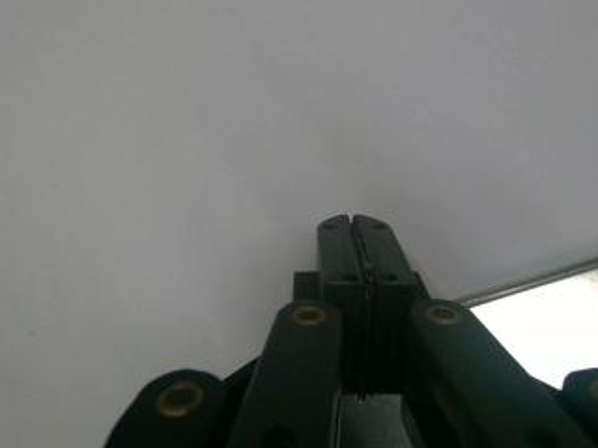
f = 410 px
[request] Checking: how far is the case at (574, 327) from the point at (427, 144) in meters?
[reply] Roughly 0.067 meters in a straight line.
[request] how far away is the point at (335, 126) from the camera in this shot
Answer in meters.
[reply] The point at (335, 126) sits about 0.129 meters away.
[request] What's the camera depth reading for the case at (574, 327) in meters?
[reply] Estimated at 0.107 meters.
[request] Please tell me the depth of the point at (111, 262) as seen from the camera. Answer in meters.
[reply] Maybe 0.115 meters.
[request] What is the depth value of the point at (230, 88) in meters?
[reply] The camera is 0.134 meters from the point at (230, 88).
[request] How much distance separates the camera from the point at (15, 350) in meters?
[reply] Around 0.107 meters.
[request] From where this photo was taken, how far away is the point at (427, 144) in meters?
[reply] I'd estimate 0.126 meters.
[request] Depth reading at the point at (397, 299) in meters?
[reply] The depth is 0.074 meters.
